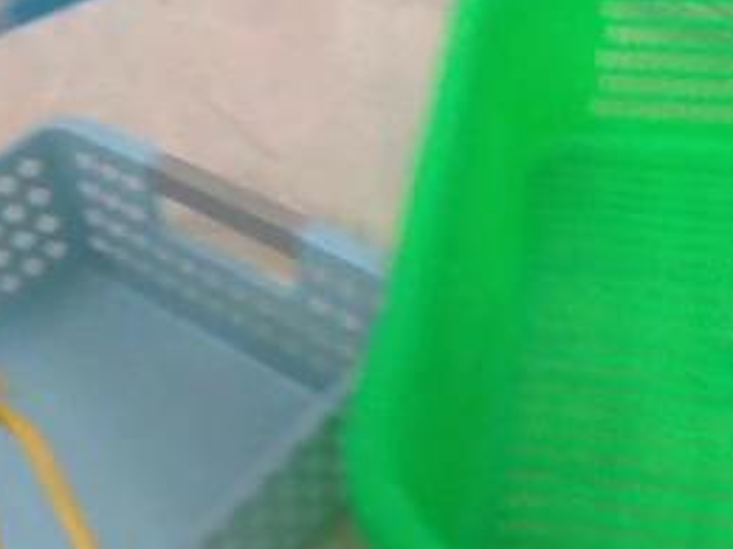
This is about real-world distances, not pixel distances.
Can you measure point (424, 223) to point (167, 60)?
12.7 in
If I'm looking through this camera, how far away is point (706, 333)?
19.5 in
closer to camera: point (167, 60) or point (472, 187)?
point (472, 187)
How far away from the viewer does point (376, 505) sit?
12.6 in
Give me the depth of point (38, 387).
18.8 in
Going by depth from the camera, is point (424, 223) the nearer one relative to point (522, 21)? Answer yes or no.
yes
